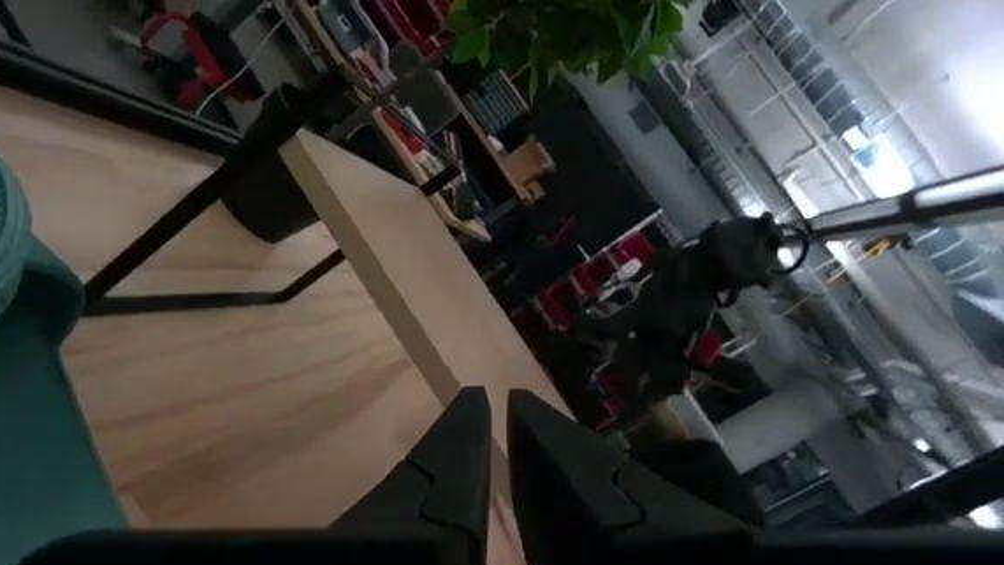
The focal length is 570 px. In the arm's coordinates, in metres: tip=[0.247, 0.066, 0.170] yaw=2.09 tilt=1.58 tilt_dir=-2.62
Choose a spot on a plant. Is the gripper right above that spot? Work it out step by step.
Plant: at (603, 37)
Going straight down, the gripper lands: below the picture
Gap right in the picture: about -0.028 m
Gap up in the picture: about 0.374 m
Picture right, in the arm's axes = (cos(yaw), sin(yaw)) = (cos(2.09), sin(2.09)) = (-0.496, 0.868)
Picture up, in the arm's axes = (-sin(yaw), cos(yaw)) = (-0.868, -0.496)
Move = gap right * picture right + gap up * picture up = -0.028 * (-0.496, 0.868) + 0.374 * (-0.868, -0.496) = (-0.311, -0.210) m
New position = tip + move = (0.247, 0.066) + (-0.311, -0.210) = (-0.064, -0.144) m
Length of the move = sqrt((-0.311)^2 + (-0.210)^2) = 0.375 m
Lined up (within 0.02 m)? 0.375 >= 0.02, so no
